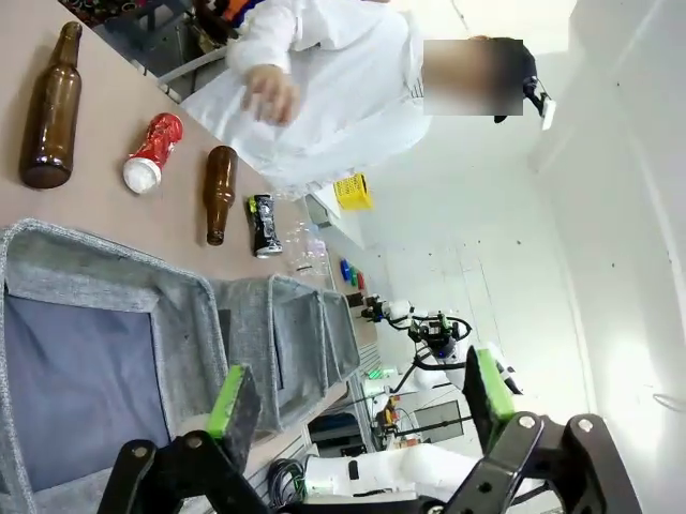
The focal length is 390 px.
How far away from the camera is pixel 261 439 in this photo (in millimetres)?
571

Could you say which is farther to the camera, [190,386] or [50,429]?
[190,386]

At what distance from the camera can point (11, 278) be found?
0.223 metres

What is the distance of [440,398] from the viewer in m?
2.828

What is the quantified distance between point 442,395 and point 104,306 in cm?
286.5

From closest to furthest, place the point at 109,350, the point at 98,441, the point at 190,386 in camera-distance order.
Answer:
the point at 98,441 → the point at 109,350 → the point at 190,386

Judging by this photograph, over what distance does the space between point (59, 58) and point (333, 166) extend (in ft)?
2.525

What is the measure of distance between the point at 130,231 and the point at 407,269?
3.197 metres

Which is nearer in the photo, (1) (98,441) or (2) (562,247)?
(1) (98,441)

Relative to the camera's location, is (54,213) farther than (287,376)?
No

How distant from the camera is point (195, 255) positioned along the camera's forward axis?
54.8cm

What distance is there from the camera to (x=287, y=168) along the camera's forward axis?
3.170 ft

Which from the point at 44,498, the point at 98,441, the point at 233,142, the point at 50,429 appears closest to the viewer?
the point at 44,498

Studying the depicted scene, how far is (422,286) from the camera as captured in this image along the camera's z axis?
11.332 ft

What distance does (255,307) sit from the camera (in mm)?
486

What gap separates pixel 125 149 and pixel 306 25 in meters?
0.476

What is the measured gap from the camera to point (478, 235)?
3.397 meters

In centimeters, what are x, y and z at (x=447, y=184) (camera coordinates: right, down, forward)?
(97.6, -72.9, 349.6)

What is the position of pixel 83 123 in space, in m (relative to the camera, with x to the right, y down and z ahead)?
(-0.289, -0.155, 0.347)

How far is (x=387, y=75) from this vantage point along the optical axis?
810mm

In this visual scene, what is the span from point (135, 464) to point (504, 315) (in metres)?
3.549

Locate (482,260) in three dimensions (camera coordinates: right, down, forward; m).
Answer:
(1.266, -0.018, 3.367)

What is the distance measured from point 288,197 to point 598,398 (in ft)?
11.209
